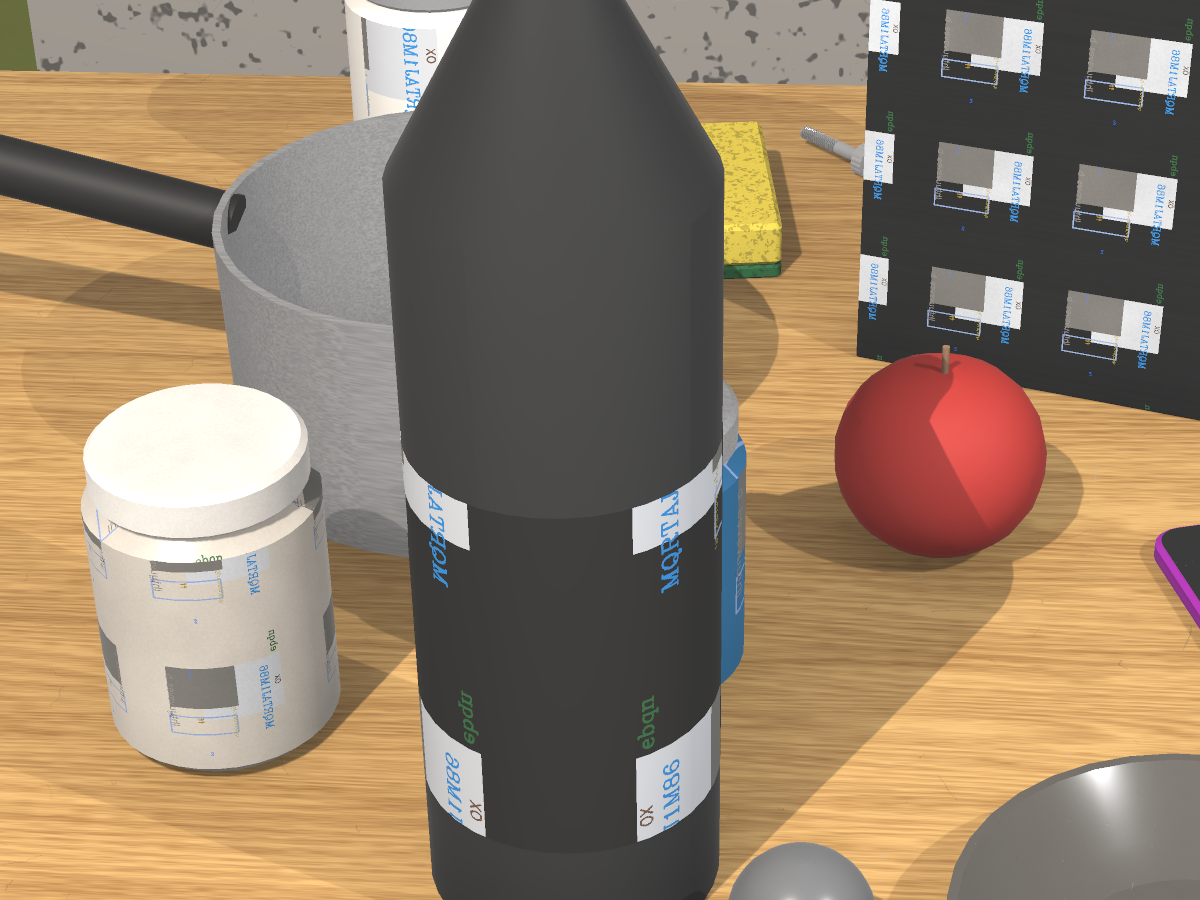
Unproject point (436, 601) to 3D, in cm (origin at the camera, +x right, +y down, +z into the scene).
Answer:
(-4.5, 4.1, 72.4)

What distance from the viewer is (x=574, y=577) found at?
2.291 feet

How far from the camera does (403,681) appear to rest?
88.3 cm

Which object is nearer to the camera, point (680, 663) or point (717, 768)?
point (680, 663)

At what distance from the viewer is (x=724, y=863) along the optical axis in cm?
80.5

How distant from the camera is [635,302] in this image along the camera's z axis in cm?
65.8

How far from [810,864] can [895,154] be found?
13.58 inches

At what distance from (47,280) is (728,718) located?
0.404 metres

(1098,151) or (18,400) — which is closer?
(1098,151)

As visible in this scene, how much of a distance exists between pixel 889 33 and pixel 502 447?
0.354 metres

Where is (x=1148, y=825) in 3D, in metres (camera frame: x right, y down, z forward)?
(0.165, 0.113, 0.797)

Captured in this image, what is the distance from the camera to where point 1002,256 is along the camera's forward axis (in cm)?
100.1

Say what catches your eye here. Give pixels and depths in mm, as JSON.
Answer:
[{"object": "bolt", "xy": [837, 148], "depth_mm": 1184}]

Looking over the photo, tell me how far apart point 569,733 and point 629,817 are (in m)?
0.037

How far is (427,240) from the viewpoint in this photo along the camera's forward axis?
2.157ft

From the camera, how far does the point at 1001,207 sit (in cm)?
99.1

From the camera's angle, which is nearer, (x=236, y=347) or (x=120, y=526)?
(x=120, y=526)

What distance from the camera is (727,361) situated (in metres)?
1.049
